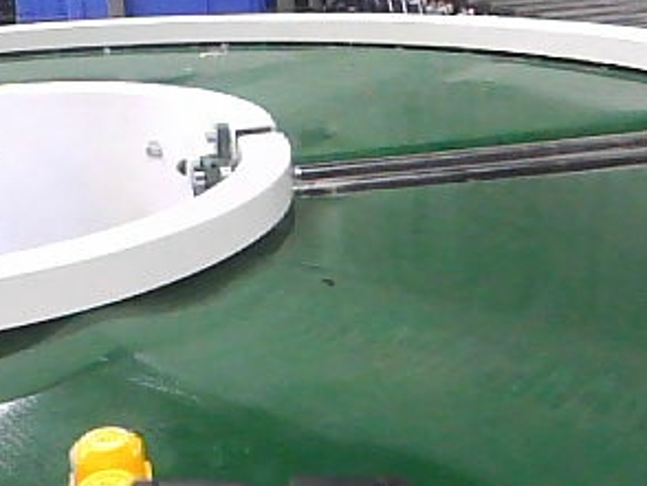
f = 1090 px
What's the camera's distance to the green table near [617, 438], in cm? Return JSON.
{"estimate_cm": 49.5}

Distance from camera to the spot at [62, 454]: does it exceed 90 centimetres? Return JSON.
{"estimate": false}

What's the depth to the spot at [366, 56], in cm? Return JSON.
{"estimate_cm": 150.6}

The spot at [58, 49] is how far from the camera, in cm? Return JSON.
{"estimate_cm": 167.9}

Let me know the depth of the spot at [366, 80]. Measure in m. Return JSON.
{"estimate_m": 1.336}

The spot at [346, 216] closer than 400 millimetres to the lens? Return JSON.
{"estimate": false}

